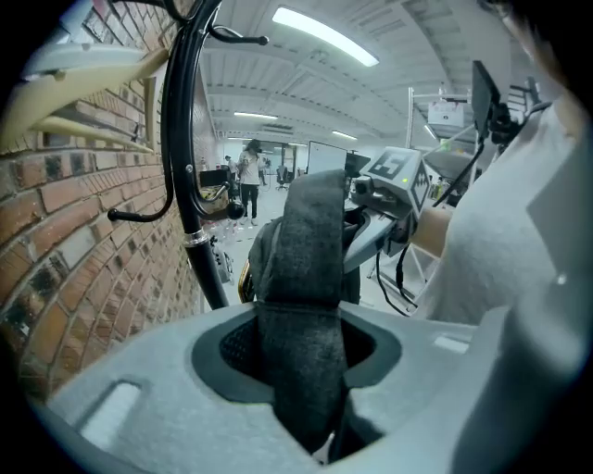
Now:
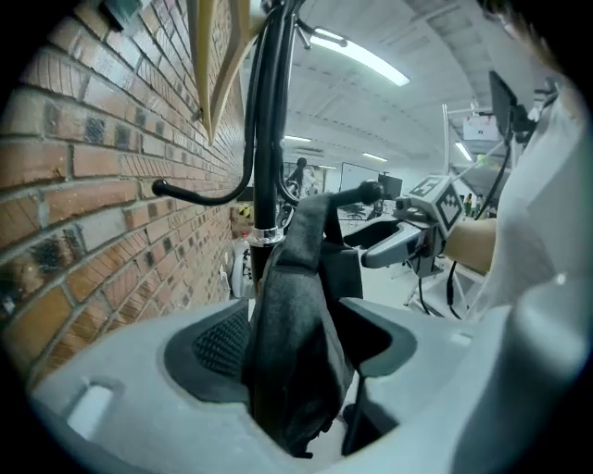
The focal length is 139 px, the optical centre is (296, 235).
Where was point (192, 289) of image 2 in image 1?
[161, 282]
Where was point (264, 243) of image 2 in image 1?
[194, 244]
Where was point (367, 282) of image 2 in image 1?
hidden
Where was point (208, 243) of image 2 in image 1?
[171, 235]
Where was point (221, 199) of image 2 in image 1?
[157, 215]
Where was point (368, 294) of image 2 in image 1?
hidden
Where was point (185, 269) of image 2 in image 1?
[152, 265]
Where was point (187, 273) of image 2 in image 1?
[154, 268]
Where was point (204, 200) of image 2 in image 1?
[145, 218]
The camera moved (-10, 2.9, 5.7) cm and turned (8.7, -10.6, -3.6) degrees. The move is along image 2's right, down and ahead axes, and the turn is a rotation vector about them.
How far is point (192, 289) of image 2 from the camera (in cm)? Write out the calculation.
In image 1: (161, 282)
Lens distortion: too large to triangulate
Depth by eye ≈ 51.1 cm
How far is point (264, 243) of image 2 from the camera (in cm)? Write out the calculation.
In image 1: (194, 244)
Lens distortion: too large to triangulate
Depth by eye ≈ 18.6 cm
